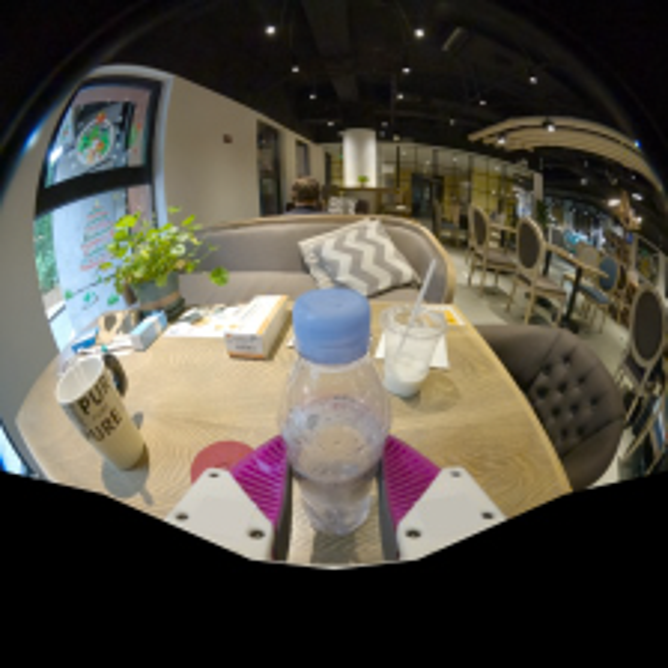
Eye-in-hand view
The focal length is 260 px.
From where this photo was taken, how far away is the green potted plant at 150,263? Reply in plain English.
Approximately 48.3 centimeters.
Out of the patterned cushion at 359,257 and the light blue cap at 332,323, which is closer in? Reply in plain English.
The light blue cap is the nearer one.
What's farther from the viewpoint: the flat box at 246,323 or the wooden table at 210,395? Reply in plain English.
The more distant is the flat box.
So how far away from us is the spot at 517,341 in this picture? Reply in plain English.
Approximately 66.6 centimeters.
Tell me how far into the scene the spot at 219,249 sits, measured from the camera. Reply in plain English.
Depth: 150.6 centimeters.
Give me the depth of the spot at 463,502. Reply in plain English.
It's 7.0 centimeters away.
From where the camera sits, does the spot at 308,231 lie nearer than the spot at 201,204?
Yes
